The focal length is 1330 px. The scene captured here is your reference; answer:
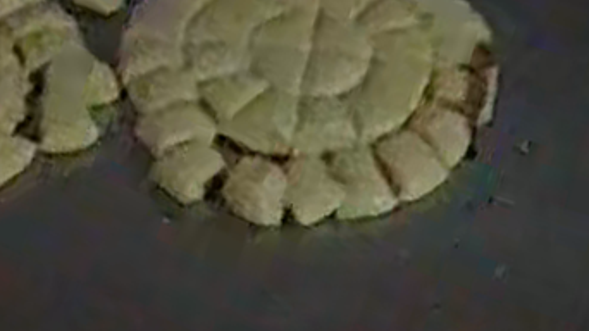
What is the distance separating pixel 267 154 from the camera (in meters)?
0.748

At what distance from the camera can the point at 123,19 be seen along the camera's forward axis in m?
0.822

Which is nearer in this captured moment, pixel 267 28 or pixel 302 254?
pixel 302 254

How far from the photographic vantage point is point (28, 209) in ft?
2.408

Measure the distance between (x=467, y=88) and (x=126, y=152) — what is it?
8.01 inches

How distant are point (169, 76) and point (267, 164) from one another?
0.087 meters

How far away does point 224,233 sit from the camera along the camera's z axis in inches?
28.51

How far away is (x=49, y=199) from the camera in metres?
0.738

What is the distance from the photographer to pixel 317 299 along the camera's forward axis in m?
0.692

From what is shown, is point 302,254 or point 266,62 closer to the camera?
point 302,254

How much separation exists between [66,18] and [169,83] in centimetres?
8.8

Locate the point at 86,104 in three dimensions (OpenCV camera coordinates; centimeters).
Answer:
(-12.0, -3.5, 77.3)

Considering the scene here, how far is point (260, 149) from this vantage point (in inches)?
29.54

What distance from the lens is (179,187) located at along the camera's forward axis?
2.420 ft

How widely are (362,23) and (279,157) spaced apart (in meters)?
0.119

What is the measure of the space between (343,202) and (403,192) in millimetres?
36

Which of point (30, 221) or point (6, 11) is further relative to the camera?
point (6, 11)

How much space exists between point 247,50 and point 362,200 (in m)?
0.124

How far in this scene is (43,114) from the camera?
30.24 inches

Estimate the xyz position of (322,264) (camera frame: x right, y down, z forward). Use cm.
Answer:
(1.5, 5.2, 70.0)

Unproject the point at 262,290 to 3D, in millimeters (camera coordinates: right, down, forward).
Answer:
(-17, 66, 703)
